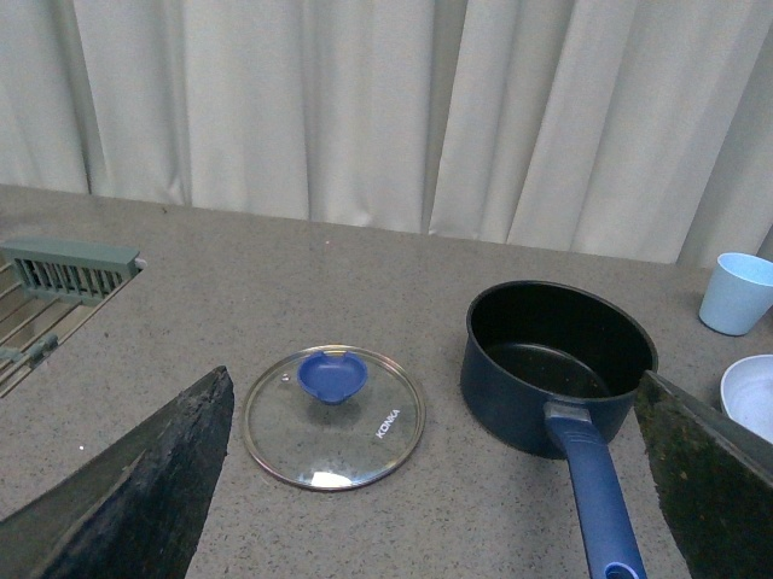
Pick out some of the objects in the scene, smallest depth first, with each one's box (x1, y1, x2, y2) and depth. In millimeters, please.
- glass pot lid: [243, 345, 425, 491]; 441 mm
- white bowl: [721, 355, 773, 444]; 499 mm
- black saucepan: [460, 281, 657, 579]; 511 mm
- light blue cup: [699, 253, 773, 335]; 562 mm
- dish drying rack: [0, 238, 144, 398]; 695 mm

